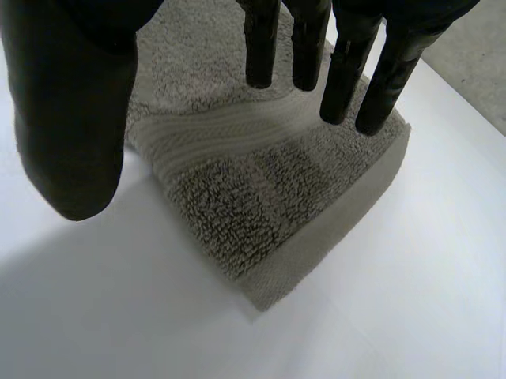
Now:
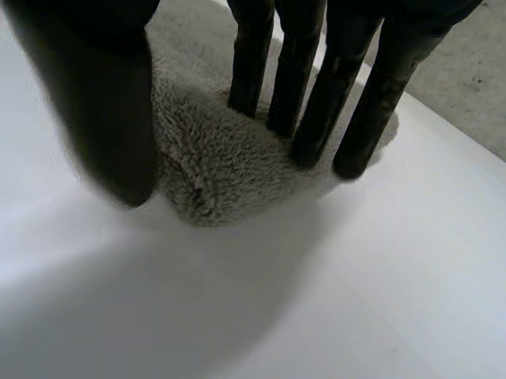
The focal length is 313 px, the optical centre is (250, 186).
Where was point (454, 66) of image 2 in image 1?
out of view
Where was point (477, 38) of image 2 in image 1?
out of view
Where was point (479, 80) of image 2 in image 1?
out of view
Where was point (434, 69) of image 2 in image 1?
out of view
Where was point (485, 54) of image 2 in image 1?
out of view
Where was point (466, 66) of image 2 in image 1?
out of view
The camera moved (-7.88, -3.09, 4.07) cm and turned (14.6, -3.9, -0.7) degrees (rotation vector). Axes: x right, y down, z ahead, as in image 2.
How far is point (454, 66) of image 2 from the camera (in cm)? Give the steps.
Match in image 1: out of view, so can't triangulate
Depth by eye ≈ 54.0 cm
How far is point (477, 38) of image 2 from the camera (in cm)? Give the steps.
Match in image 1: out of view, so can't triangulate
Depth by eye ≈ 51.1 cm
